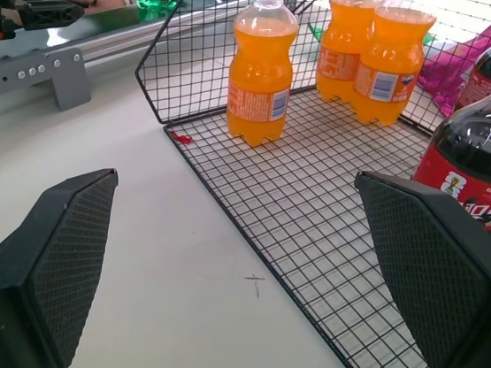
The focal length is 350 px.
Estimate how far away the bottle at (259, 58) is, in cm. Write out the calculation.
Real size ~ 5.0 cm
Endpoints: (235, 56), (289, 61)
Size in the image = sqrt((289 - 235)**2 + (61 - 56)**2) = 54 px
Distance = focal length * real size / size in the image = 350 * 5.0 / 54 = 32.4 cm
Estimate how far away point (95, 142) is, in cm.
36.6
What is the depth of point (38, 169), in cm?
33.3
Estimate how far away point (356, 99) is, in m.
0.384
